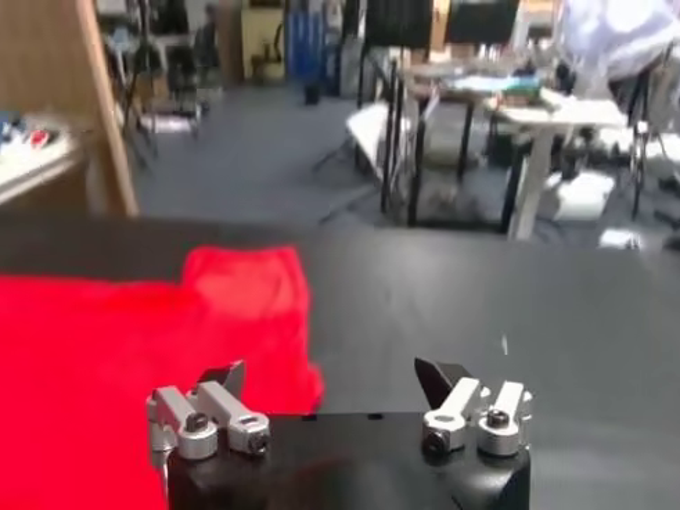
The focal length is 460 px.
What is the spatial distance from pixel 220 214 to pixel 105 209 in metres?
1.351

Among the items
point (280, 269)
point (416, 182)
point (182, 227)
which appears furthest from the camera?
point (416, 182)

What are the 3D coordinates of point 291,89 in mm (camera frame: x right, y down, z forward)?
(-716, -2404, 6656)

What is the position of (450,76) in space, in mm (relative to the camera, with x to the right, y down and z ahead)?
(573, -926, 2432)

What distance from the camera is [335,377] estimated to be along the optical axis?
42.2cm

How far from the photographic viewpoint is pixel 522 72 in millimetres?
2682

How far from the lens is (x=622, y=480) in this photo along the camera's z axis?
0.344 meters

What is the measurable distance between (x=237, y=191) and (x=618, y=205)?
7.848 feet

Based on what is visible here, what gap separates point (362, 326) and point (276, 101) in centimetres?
571.7

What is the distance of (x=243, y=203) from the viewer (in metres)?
2.832

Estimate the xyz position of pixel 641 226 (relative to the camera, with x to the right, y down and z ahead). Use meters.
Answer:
(1.688, -0.158, 2.666)

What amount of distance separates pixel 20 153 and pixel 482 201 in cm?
255.0

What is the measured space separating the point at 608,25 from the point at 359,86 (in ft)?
15.327

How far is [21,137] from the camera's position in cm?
102.7

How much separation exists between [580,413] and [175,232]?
21.82 inches

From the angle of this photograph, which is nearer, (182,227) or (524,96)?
(182,227)

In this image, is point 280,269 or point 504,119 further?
point 504,119

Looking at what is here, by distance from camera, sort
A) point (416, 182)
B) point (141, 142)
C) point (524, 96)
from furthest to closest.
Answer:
point (141, 142) > point (416, 182) > point (524, 96)

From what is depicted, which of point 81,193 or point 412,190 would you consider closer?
point 81,193

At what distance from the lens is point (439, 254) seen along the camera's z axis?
2.096ft

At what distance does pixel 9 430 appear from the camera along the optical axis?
34.2 cm

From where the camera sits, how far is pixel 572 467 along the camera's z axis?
35.0 centimetres

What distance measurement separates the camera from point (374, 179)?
3269 mm
